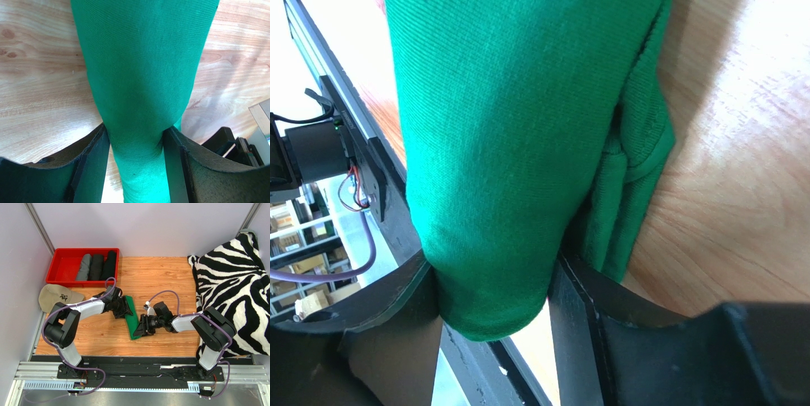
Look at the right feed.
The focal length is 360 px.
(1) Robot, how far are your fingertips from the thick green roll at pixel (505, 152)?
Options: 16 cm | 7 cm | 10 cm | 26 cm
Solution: 7 cm
